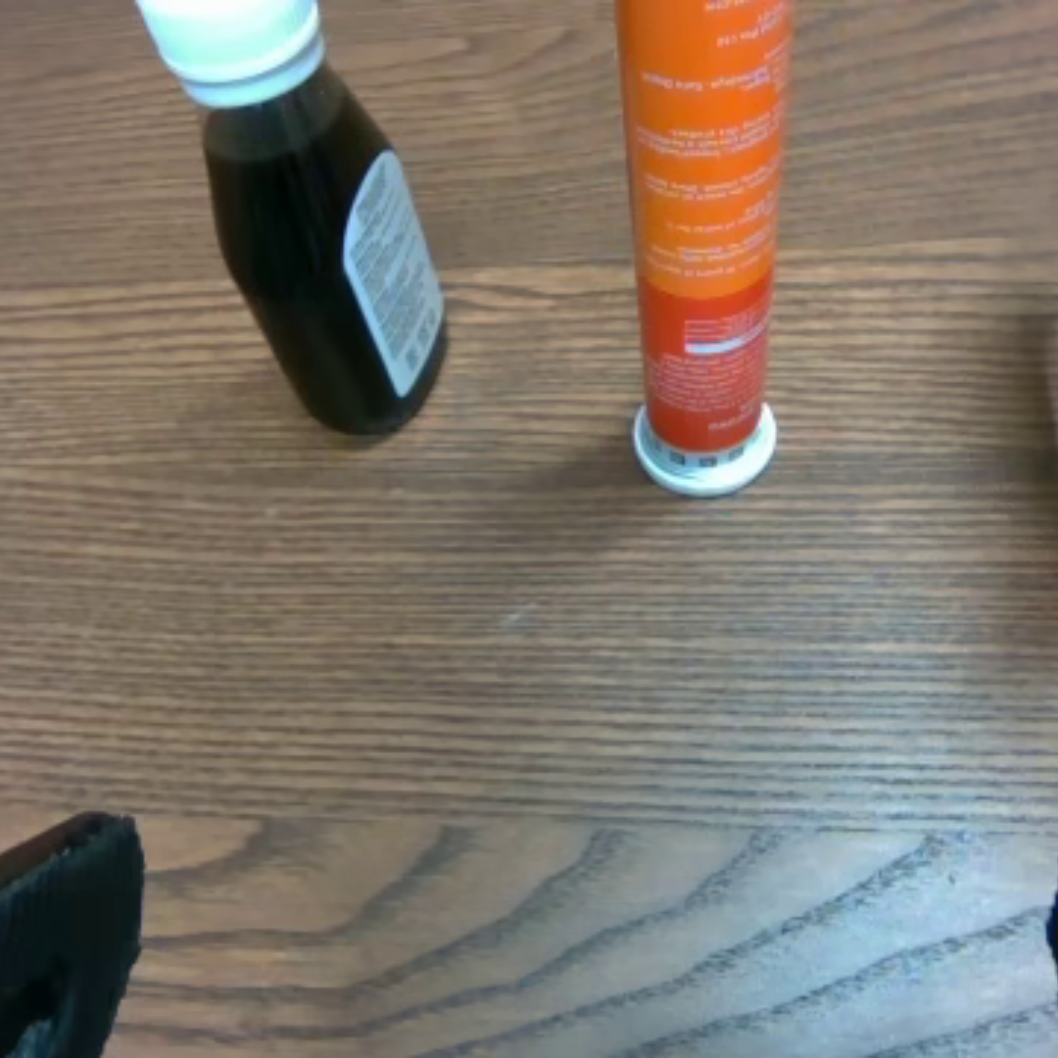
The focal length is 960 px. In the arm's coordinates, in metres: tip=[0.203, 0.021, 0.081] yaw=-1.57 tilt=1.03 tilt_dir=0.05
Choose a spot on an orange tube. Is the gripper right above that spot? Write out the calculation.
Orange tube: at (703, 48)
Going straight down, the gripper lands at: (634, 994)
Offset right in the image ≈ 0.018 m
Offset up in the image ≈ 0.110 m
Image right, in the arm's axes = (cos(yaw), sin(yaw)) = (cos(-1.57), sin(-1.57)) = (0.001, -1.000)
Image up, in the arm's axes = (-sin(yaw), cos(yaw)) = (1.000, 0.001)
Move = offset right × image right + offset up × image up = 0.018 × (0.001, -1.000) + 0.110 × (1.000, 0.001) = (0.110, -0.018) m
Target = tip + move = (0.203, 0.021) + (0.110, -0.018) = (0.313, 0.003) m
Distance to move = √(0.110² + (-0.018)²) = 0.111 m
Lined up (within 0.02 m)? 0.111 ≥ 0.02, so no
